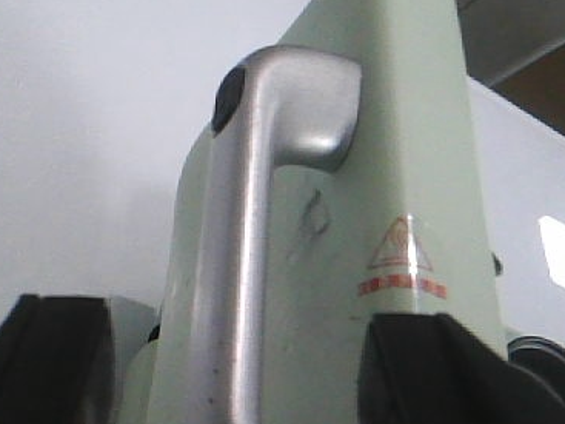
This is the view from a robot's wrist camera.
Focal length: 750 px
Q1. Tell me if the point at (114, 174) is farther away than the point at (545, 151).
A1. Nope

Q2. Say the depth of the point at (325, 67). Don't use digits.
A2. Twenty-three centimetres

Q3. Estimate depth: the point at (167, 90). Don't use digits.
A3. Fifty centimetres

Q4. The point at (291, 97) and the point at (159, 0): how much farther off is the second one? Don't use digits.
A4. Thirty-two centimetres

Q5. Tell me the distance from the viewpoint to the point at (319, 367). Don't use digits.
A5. Twenty centimetres

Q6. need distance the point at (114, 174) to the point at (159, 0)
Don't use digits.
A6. Sixteen centimetres

